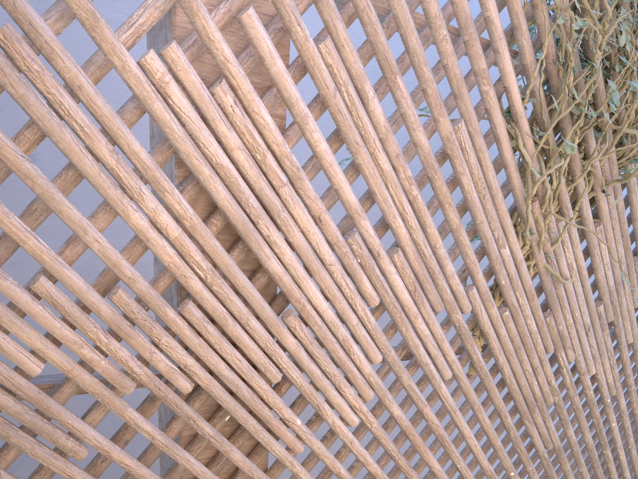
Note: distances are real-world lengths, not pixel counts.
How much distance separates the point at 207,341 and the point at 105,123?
0.42 m

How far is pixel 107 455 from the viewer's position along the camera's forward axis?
1094mm

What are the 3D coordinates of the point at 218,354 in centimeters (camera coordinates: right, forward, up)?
(-23, 133, -25)

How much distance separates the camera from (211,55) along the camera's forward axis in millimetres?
1216

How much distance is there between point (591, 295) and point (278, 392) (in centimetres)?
125

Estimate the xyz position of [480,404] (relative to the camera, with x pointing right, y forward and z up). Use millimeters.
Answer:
(520, 1799, -498)

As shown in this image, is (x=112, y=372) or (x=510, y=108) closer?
(x=112, y=372)

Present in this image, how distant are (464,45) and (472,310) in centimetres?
64

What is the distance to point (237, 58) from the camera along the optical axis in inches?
51.3

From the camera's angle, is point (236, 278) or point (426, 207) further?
point (426, 207)

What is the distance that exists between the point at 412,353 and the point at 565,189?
690mm

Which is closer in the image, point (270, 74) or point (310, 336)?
point (270, 74)

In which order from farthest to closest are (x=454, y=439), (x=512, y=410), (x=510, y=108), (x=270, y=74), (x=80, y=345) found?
(x=512, y=410)
(x=454, y=439)
(x=510, y=108)
(x=270, y=74)
(x=80, y=345)

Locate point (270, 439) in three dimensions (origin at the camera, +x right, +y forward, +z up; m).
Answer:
(-0.12, 1.32, -0.45)

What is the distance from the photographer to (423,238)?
1.55m

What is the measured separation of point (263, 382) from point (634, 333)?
67.8 inches

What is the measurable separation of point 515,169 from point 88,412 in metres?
1.26

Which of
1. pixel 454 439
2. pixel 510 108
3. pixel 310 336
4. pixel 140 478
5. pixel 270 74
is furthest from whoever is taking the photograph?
pixel 454 439

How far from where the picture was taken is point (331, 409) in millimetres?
1432

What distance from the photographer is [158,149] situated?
1.21 m

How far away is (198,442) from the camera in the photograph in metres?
1.28

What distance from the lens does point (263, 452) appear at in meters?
1.38

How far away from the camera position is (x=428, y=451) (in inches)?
66.0
